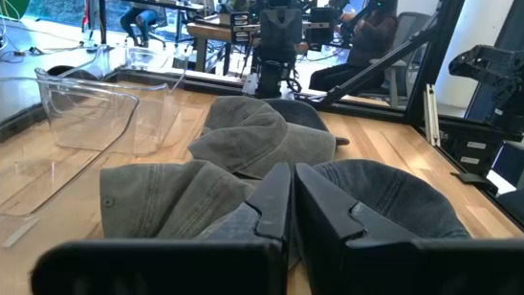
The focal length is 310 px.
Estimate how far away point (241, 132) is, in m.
0.435
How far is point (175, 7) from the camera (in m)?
4.333
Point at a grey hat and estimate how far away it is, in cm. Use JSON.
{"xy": [249, 140], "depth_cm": 43.3}
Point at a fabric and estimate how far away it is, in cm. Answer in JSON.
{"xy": [139, 16], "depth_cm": 447.2}
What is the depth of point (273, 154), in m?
0.439
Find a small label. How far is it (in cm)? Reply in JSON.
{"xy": [478, 146], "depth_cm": 78.2}
